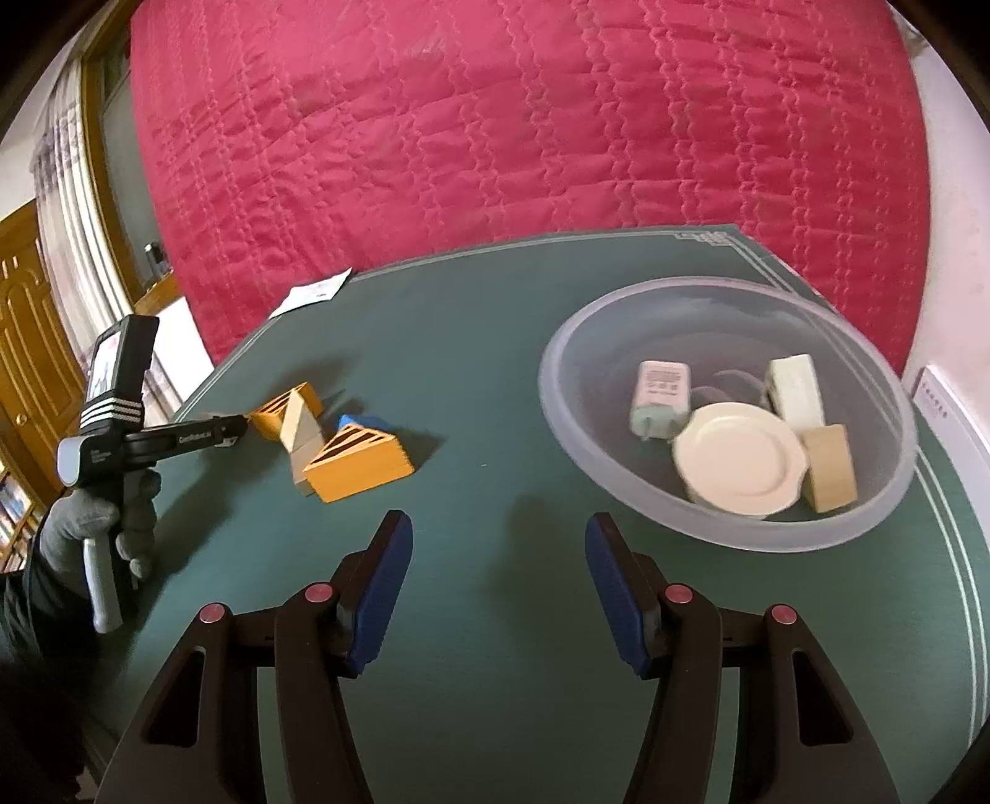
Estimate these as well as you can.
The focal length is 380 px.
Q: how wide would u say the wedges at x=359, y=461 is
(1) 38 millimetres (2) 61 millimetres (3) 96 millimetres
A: 1
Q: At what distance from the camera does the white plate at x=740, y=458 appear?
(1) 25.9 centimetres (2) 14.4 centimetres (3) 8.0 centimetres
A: 2
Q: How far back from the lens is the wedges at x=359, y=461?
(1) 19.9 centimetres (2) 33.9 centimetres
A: 1
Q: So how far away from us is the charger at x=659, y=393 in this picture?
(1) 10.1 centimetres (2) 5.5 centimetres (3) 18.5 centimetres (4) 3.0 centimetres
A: 3
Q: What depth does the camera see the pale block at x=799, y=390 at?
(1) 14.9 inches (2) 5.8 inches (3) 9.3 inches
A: 2
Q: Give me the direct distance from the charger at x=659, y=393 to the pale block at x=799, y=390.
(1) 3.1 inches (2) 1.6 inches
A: 1
